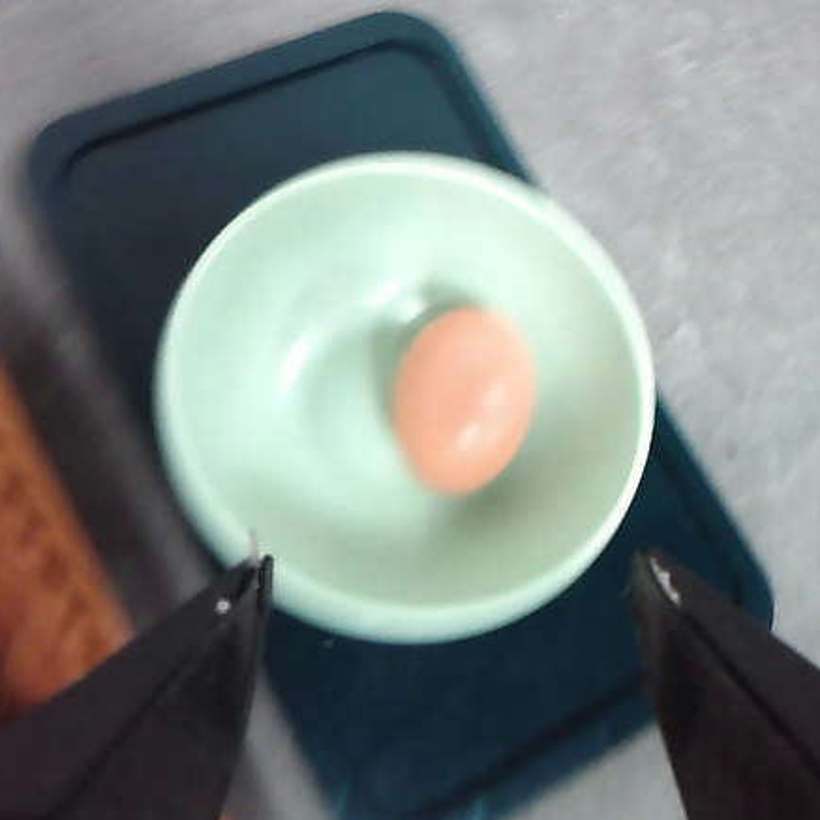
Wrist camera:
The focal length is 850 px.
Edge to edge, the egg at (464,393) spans 4.7 cm.
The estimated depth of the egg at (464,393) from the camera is 28.5 cm.
